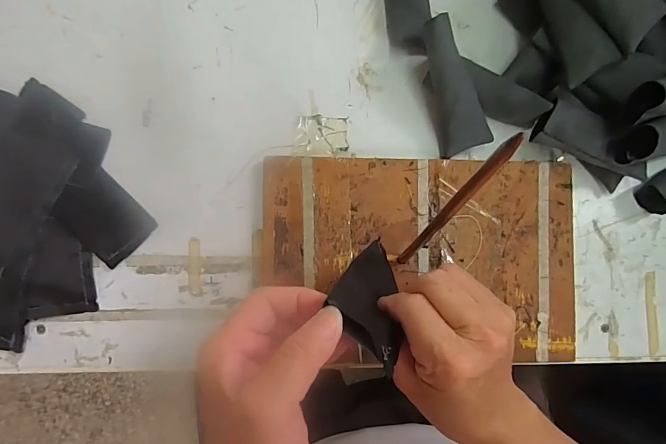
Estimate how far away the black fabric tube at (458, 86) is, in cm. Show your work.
Opposite edges: (428, 21), (473, 147)
True size ≈ 11.4 cm
Apparent size = √((473 − 428)² + (147 − 21)²) = 134 px
Focal length ≈ 390 px
Distance from the camera = focal length × true size ÷ apparent size = 390 × 11.4 ÷ 134 = 33.2 cm
